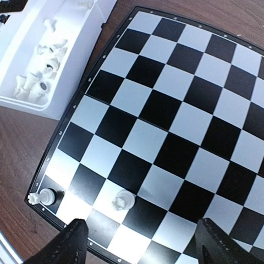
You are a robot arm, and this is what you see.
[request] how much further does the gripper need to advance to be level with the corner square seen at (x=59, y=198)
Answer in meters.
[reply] Looking down the gripper's axis, the fingertips are behind the corner square seen at (x=59, y=198) by 0.065 m.
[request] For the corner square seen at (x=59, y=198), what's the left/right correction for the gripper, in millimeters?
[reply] The side offset from the fingertips to the corner square seen at (x=59, y=198) works out to 83 mm left.
